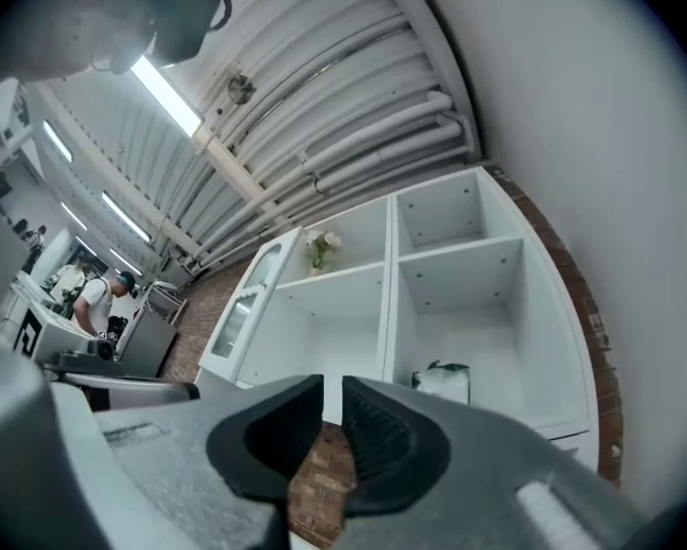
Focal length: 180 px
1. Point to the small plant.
x=319, y=246
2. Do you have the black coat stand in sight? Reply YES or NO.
NO
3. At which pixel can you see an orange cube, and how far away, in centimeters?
This image doesn't seem to have an orange cube in it.
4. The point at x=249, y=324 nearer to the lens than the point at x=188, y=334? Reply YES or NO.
YES
